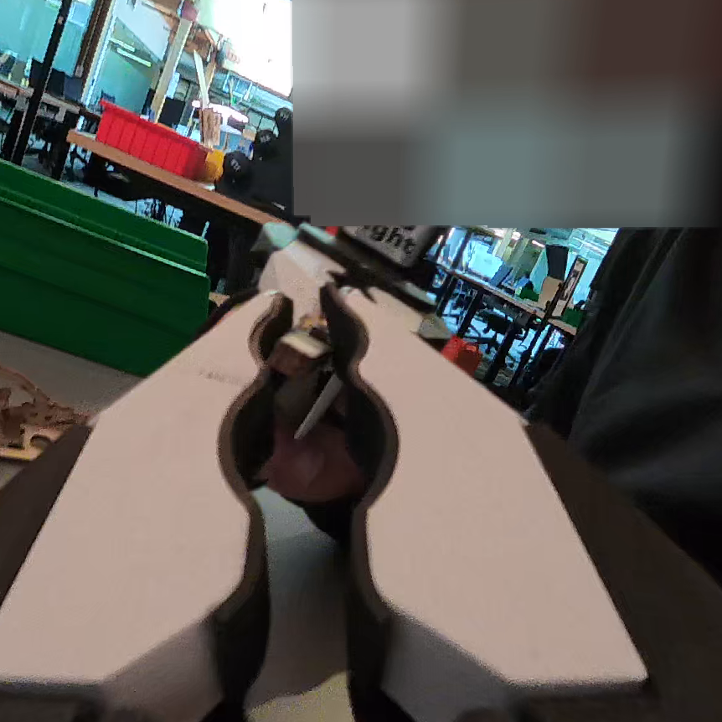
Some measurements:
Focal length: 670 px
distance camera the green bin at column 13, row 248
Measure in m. approximately 0.490 m
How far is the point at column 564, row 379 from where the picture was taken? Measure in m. approximately 0.445 m
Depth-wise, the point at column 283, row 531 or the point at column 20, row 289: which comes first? the point at column 283, row 531
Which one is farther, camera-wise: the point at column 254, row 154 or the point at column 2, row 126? the point at column 2, row 126
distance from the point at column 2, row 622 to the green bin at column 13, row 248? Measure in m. approximately 0.495 m
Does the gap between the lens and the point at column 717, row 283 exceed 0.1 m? yes
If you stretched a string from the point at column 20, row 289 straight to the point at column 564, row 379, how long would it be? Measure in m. approximately 0.405 m
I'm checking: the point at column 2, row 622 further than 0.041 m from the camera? yes
